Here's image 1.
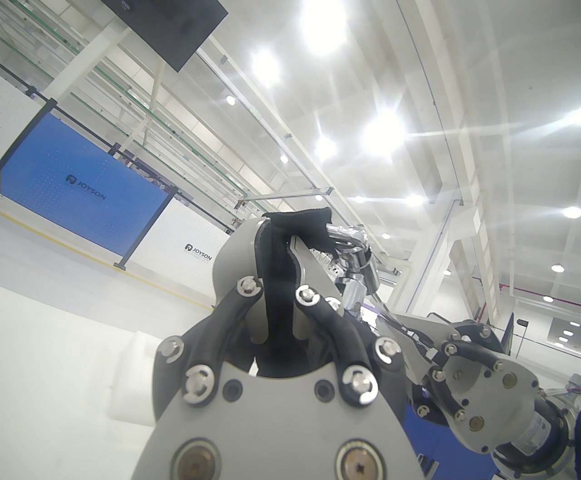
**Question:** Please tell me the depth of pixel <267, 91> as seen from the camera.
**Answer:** Approximately 14 feet.

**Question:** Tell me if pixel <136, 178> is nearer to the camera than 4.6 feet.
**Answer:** No.

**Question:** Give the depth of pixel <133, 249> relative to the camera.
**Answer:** Approximately 9 feet.

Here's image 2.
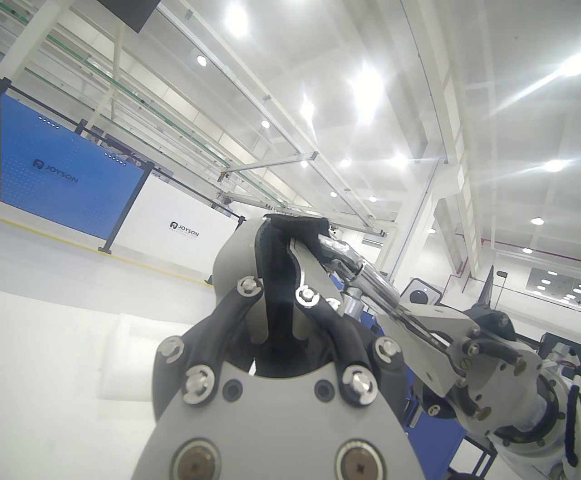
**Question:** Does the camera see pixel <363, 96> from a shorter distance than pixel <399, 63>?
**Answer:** No.

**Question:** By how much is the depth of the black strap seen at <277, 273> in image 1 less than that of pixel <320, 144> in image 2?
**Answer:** 16 feet.

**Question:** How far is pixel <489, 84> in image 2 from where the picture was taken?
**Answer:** Approximately 10 feet.

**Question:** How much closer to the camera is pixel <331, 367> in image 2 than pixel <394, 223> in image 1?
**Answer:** 18 feet.

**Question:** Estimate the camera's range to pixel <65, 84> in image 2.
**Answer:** Approximately 15 feet.

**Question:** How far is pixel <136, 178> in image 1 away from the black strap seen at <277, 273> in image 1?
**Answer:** Approximately 10 feet.

